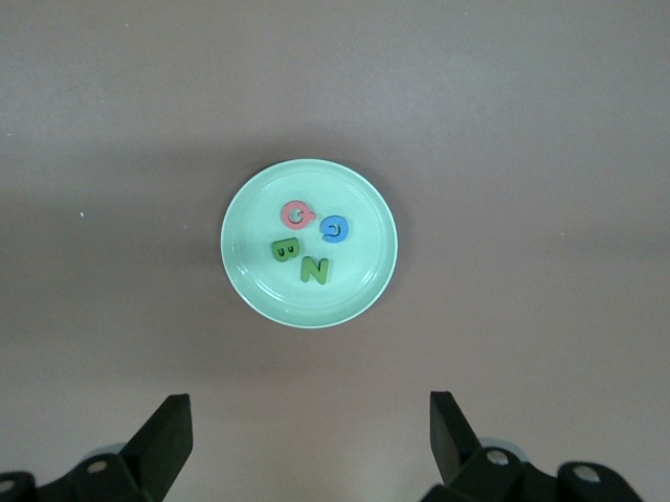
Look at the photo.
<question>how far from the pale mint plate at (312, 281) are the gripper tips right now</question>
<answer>The pale mint plate at (312, 281) lies roughly 12.9 in from the fingertips.</answer>
